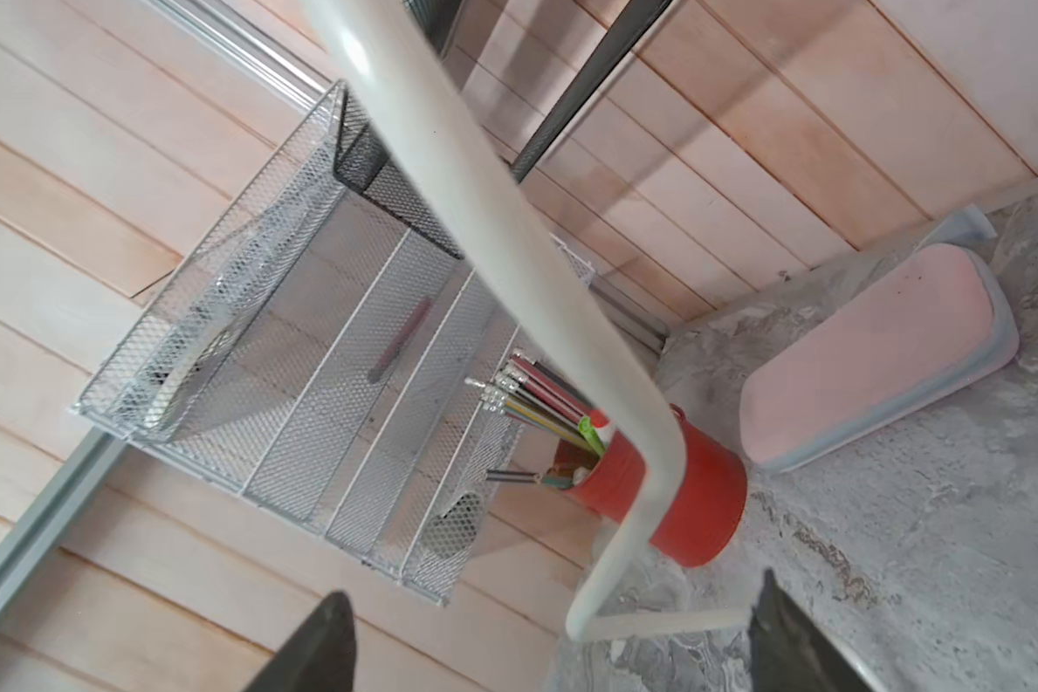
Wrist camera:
Operator: Width across the pink case, please.
Robot: 0.074 m.
Operator: Tell me the distance from the viewpoint to the red pencil cup.
Robot: 0.420 m.
Operator: From the camera, how far is the pink case?
Robot: 0.342 m.
Operator: What's the physical length of the pink case?
Robot: 0.175 m.
